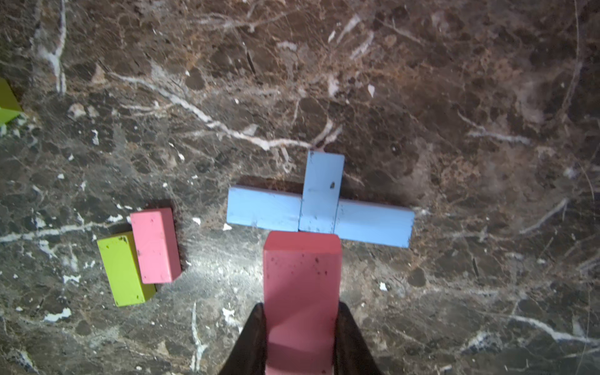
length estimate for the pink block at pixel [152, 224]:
6 cm
